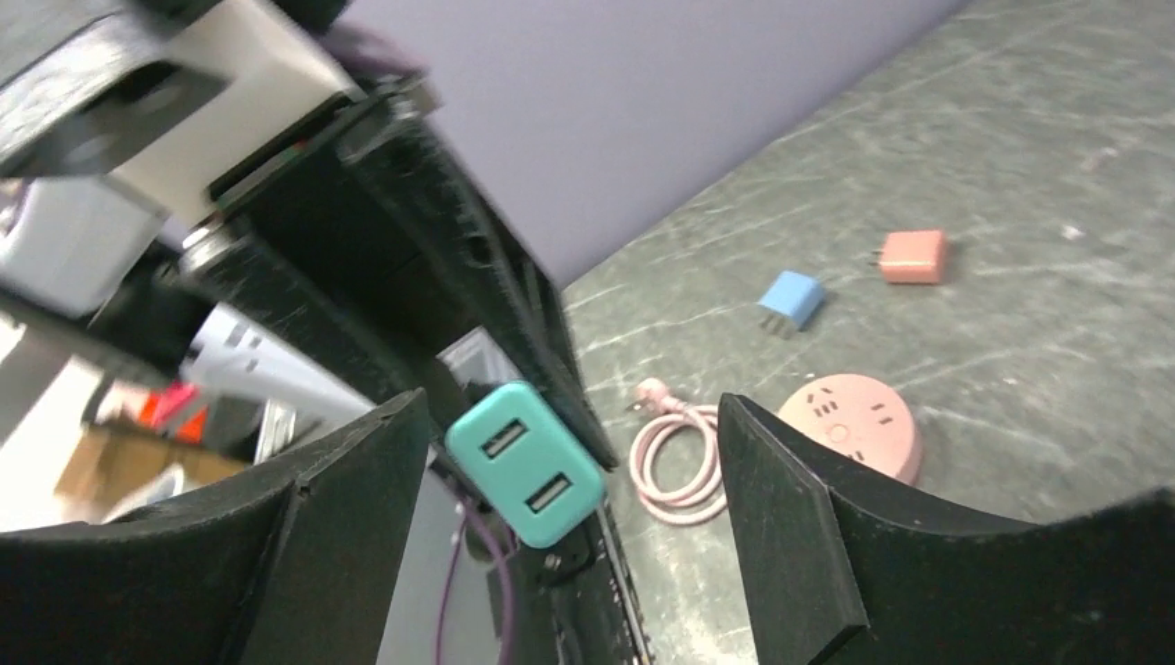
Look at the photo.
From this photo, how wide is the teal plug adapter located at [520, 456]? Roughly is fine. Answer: 0.03 metres
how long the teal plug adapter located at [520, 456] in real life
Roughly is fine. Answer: 0.04 metres
